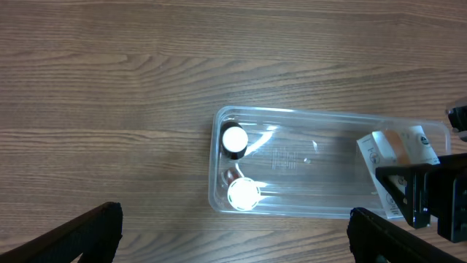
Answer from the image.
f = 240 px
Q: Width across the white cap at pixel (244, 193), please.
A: approximately 33 mm
